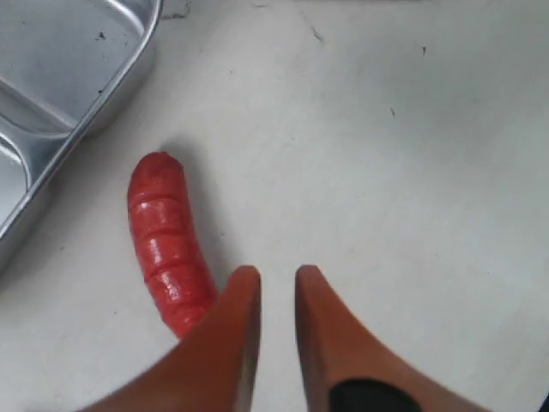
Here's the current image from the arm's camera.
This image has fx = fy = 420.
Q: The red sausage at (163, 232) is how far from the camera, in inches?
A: 7.3 inches
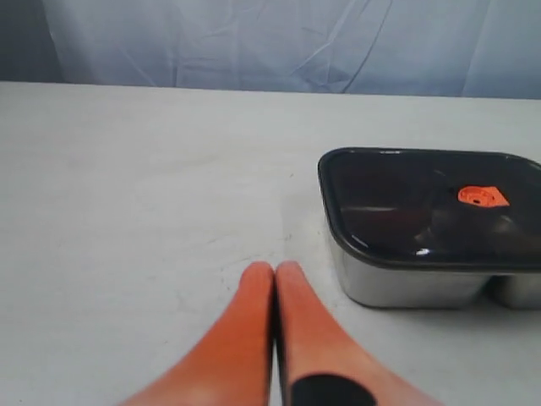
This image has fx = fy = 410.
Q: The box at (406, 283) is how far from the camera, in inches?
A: 11.5 inches
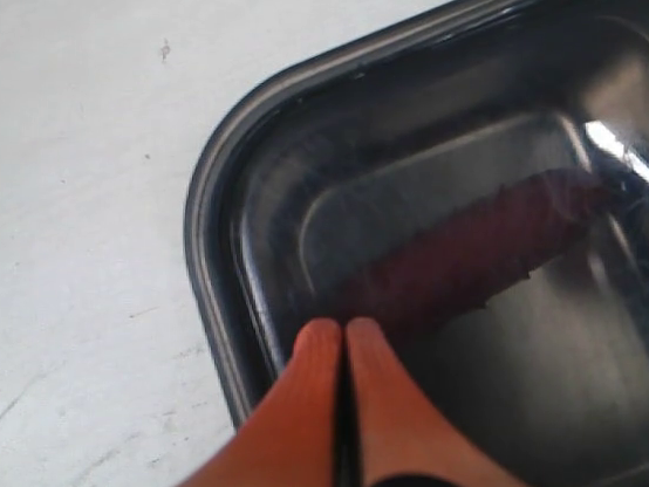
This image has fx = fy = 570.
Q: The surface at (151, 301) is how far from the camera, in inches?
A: 7.2 inches
